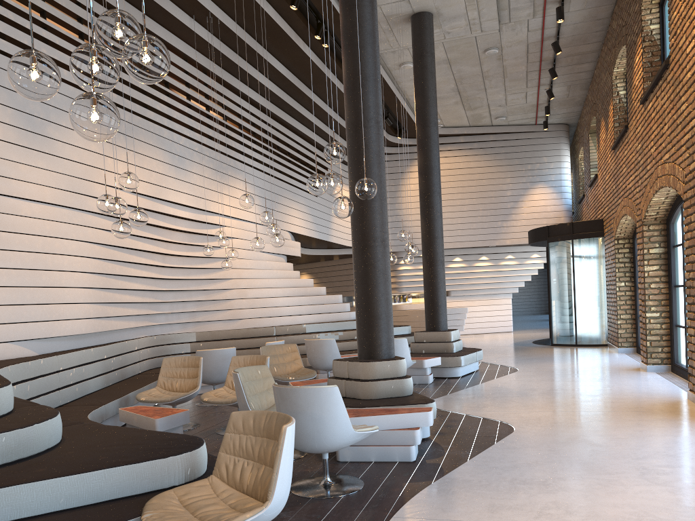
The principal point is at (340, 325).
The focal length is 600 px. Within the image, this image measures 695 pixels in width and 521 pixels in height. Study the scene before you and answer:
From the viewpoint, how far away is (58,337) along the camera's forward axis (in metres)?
6.66

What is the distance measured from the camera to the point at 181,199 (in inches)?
352

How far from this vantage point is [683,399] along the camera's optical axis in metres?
6.65

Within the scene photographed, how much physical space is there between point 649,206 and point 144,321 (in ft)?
24.8

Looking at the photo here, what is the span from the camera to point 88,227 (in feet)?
23.2

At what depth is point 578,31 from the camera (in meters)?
11.3

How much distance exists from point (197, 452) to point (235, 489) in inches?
14.2

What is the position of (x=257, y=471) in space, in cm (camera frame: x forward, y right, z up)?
(298, -41, -73)

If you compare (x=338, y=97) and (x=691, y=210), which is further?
(x=338, y=97)

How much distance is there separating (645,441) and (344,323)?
7130 millimetres

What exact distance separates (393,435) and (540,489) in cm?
126

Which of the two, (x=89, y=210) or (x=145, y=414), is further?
(x=89, y=210)

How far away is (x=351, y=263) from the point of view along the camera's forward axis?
65.6 ft

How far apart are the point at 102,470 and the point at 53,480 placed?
0.22m

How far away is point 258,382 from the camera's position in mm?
5409

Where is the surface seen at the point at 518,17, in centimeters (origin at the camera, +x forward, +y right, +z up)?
(1058, 314, 545)

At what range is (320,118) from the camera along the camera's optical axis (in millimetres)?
13970

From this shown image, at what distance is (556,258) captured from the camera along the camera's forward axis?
1362 centimetres

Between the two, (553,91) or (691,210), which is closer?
(691,210)

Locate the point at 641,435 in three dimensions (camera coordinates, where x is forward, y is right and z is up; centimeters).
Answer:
(516, 259, -95)

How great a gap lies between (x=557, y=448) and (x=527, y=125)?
48.6ft

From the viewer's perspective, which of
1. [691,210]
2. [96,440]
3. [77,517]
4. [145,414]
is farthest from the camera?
[691,210]

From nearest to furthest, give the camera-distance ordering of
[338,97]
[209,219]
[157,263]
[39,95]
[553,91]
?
[39,95] → [157,263] → [209,219] → [338,97] → [553,91]
